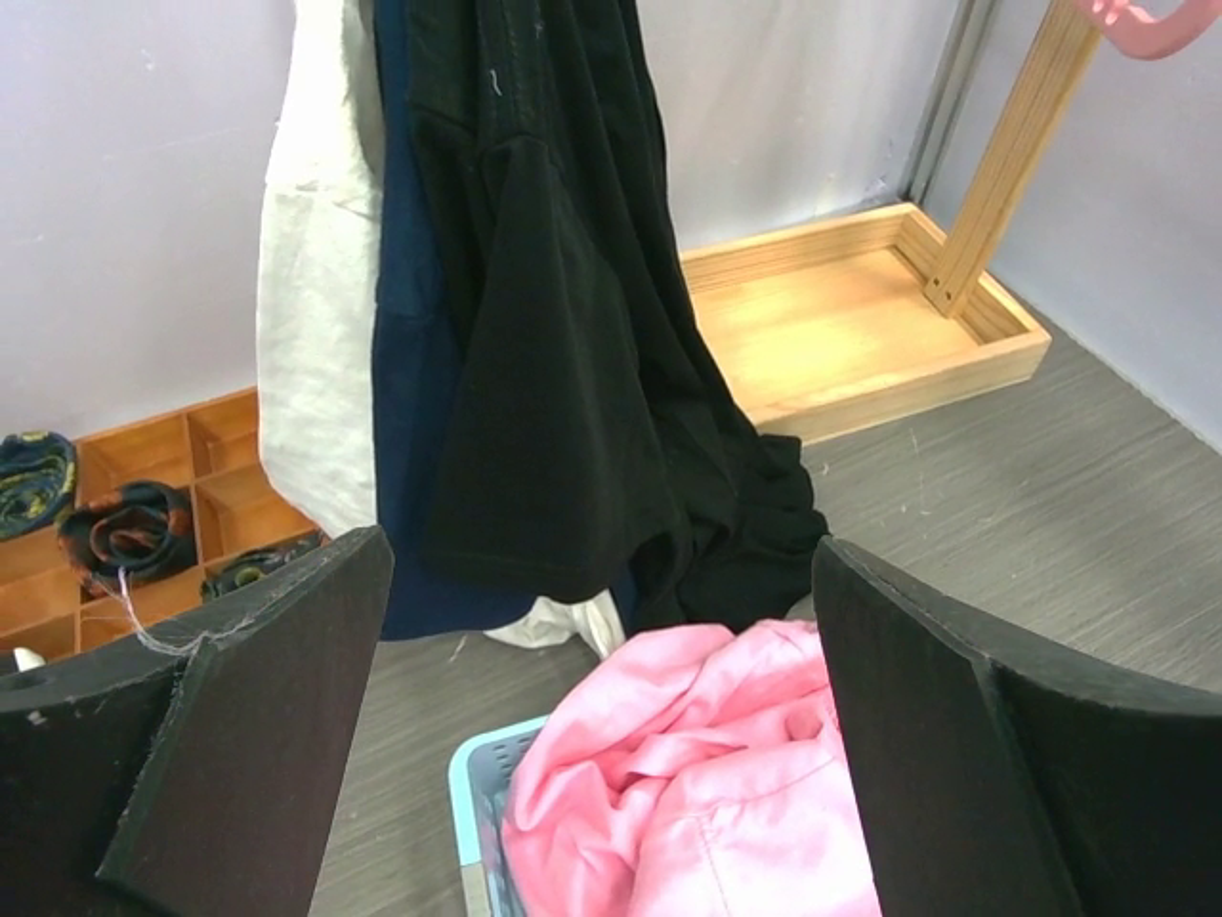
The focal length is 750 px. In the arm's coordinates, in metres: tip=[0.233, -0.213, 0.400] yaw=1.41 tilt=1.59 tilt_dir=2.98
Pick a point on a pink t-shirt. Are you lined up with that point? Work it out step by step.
Pink t-shirt: at (707, 784)
Spot straight below the gripper: (608, 886)
Gap right in the picture: about 0.053 m
Gap up in the picture: about 0.043 m
Picture right, in the arm's axes = (cos(yaw), sin(yaw)) = (cos(1.41), sin(1.41)) = (0.160, 0.987)
Picture up, in the arm's axes = (-sin(yaw), cos(yaw)) = (-0.987, 0.160)
Move = gap right * picture right + gap up * picture up = 0.053 * (0.160, 0.987) + 0.043 * (-0.987, 0.160) = (-0.034, 0.059) m
Target = tip + move = (0.233, -0.213) + (-0.034, 0.059) = (0.199, -0.154) m
Distance to move = sqrt((-0.034)^2 + 0.059^2) = 0.068 m
Lined up (within 0.02 m)? 0.068 >= 0.02, so no
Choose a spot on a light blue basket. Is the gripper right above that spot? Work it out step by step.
Light blue basket: at (478, 765)
Spot straight below the gripper: (608, 886)
Gap right in the picture: about -0.075 m
Gap up in the picture: about 0.061 m
Picture right, in the arm's axes = (cos(yaw), sin(yaw)) = (cos(1.41), sin(1.41)) = (0.160, 0.987)
Picture up, in the arm's axes = (-sin(yaw), cos(yaw)) = (-0.987, 0.160)
Move = gap right * picture right + gap up * picture up = -0.075 * (0.160, 0.987) + 0.061 * (-0.987, 0.160) = (-0.072, -0.064) m
Target = tip + move = (0.233, -0.213) + (-0.072, -0.064) = (0.161, -0.277) m
Distance to move = sqrt((-0.072)^2 + (-0.064)^2) = 0.096 m
Lined up (within 0.02 m)? 0.096 >= 0.02, so no
